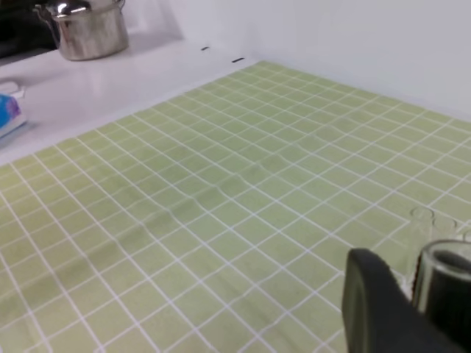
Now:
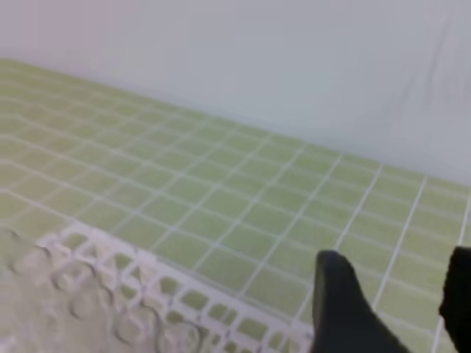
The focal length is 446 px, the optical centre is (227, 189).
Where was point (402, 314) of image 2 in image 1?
out of view
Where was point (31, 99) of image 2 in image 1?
[336, 109]
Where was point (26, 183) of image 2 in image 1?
[361, 186]
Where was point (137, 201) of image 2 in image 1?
[465, 213]
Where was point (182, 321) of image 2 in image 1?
out of view
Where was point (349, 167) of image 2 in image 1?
out of view
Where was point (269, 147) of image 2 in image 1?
out of view
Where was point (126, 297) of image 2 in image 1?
out of view
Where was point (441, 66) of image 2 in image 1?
out of view
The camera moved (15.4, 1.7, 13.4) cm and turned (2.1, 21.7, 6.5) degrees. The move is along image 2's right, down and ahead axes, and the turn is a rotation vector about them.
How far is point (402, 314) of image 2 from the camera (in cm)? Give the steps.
Match in image 1: out of view, so can't triangulate
Depth ≈ 33.2 cm
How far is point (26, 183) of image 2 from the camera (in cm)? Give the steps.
Match in image 1: (361, 186)
Lens distortion: small
Corrected for the turn = (361, 186) rotated by (-2.1, -21.7, -6.5) degrees = (188, 197)
Parallax in x = 188 − 26 = 162 px
Pixels from centre = 188 − 227 = -39 px
Depth = (focal length × move right − pixels from centre × move ahead) ÷ parallax = (446 × 15.4 − (-39) × 13.4) ÷ 162 = (6868.4 − (-522.6)) ÷ 162 = 7391 ÷ 162 = 45.6 cm
